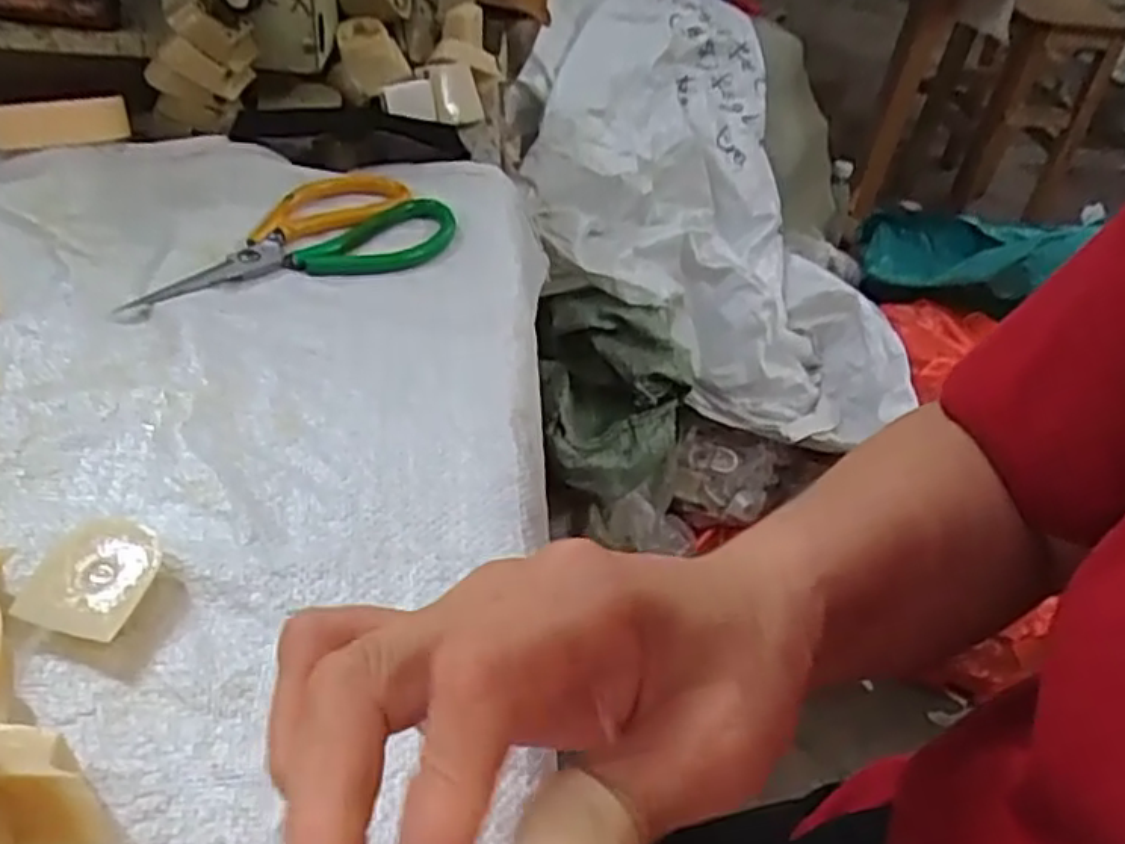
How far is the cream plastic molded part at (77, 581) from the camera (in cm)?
32.1
